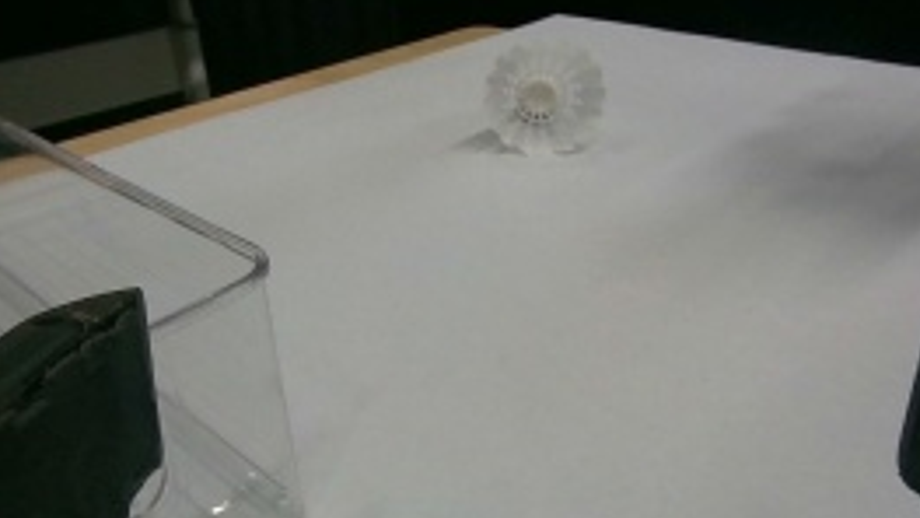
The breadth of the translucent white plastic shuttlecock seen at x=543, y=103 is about 2.4 inches.
